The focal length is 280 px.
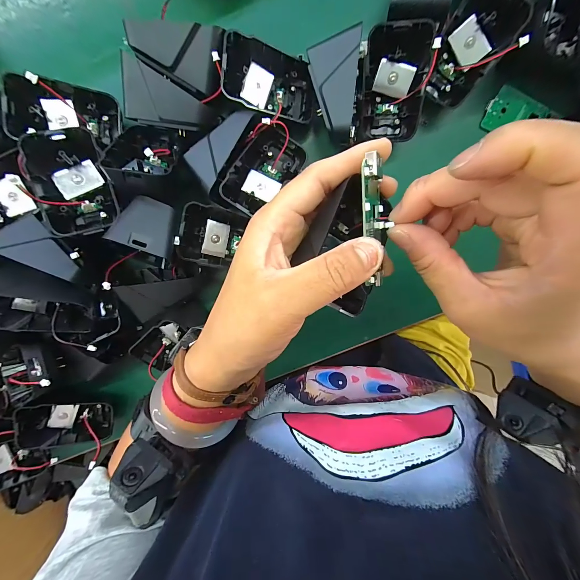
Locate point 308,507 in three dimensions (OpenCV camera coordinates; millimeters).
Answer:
(10, 116, 148)

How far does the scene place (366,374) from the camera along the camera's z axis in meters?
0.276

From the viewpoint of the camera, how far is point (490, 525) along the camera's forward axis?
135 mm

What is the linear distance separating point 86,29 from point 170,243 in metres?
0.196

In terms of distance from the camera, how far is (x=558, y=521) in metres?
0.126

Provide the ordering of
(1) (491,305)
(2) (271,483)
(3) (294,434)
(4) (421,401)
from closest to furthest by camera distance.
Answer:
1. (1) (491,305)
2. (2) (271,483)
3. (3) (294,434)
4. (4) (421,401)

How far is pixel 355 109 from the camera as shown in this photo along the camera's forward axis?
215 mm

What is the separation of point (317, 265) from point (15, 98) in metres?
0.246

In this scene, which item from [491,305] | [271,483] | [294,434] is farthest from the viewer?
[294,434]

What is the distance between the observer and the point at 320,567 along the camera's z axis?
12.4 centimetres

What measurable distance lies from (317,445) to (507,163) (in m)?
0.175

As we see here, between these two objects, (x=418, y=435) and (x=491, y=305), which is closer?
(x=491, y=305)

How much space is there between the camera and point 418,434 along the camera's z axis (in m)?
0.180

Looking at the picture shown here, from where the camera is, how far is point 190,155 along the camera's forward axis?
0.202 m

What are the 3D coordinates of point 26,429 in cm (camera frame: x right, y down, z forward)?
(-22.4, 11.9, 23.4)

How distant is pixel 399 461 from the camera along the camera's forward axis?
164 millimetres

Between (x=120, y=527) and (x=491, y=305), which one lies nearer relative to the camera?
(x=491, y=305)

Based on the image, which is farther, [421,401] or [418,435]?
[421,401]

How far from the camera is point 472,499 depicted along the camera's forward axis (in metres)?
0.145

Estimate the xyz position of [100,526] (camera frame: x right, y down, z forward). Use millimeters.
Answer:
(-129, 162, 188)

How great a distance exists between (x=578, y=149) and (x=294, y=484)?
0.620 feet

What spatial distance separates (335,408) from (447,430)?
0.075m

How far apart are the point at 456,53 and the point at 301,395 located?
11.56 inches
